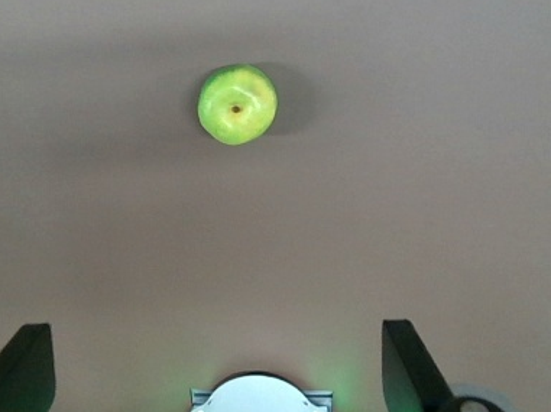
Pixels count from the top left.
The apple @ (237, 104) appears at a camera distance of 54.7 centimetres.
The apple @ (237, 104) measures 7.9 centimetres across.
